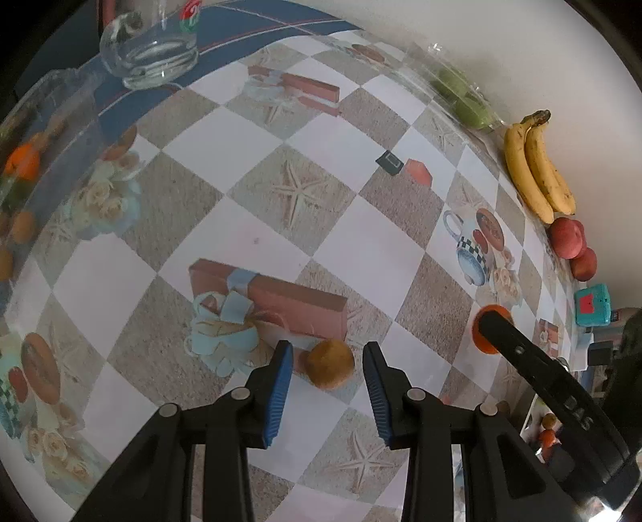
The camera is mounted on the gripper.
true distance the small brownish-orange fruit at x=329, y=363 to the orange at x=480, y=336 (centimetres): 10.9
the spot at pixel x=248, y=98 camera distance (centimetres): 15.5
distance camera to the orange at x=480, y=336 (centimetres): 14.5
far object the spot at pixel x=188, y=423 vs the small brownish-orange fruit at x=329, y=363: small brownish-orange fruit at x=329, y=363
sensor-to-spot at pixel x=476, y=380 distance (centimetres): 17.4
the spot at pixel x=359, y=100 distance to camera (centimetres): 19.1
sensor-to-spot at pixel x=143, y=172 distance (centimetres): 12.0
